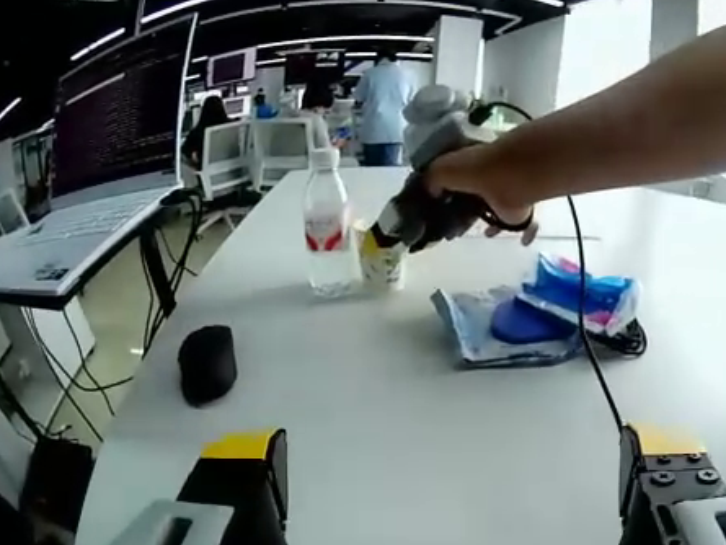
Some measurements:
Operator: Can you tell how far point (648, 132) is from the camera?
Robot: around 5.3 in
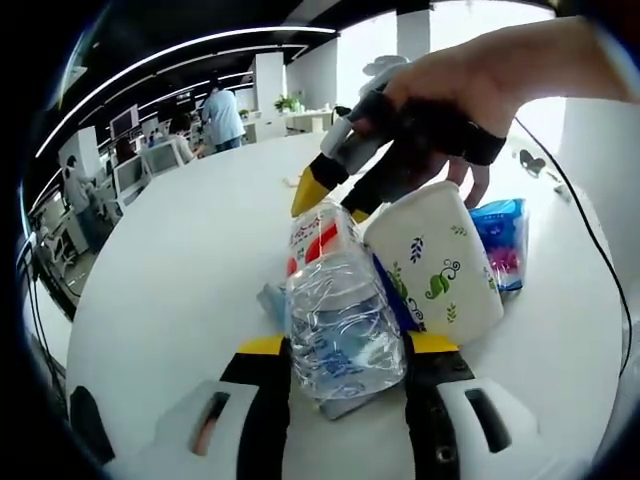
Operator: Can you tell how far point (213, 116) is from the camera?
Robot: around 67.0 in
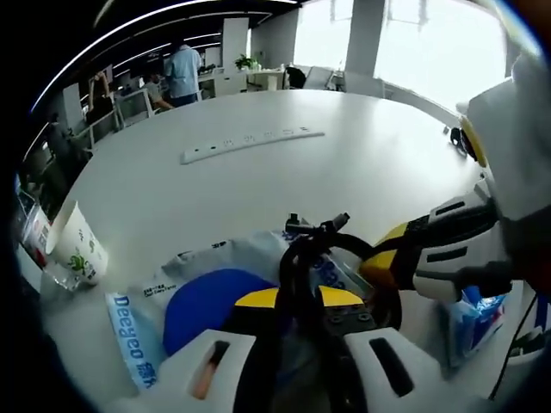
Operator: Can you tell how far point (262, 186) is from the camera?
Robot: around 9.0 in
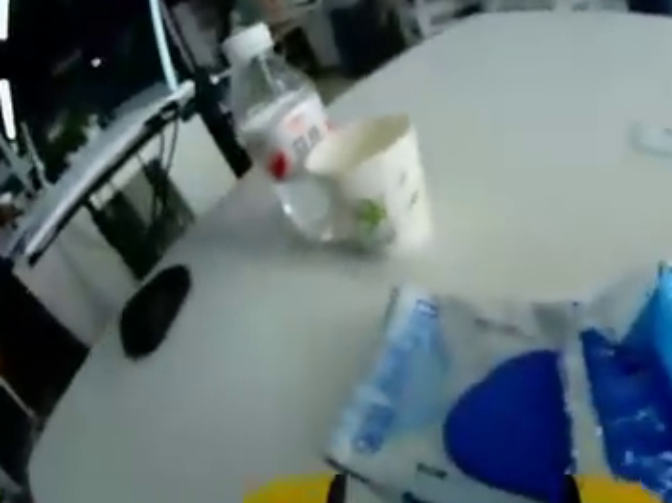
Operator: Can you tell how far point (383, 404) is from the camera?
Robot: around 7.5 in
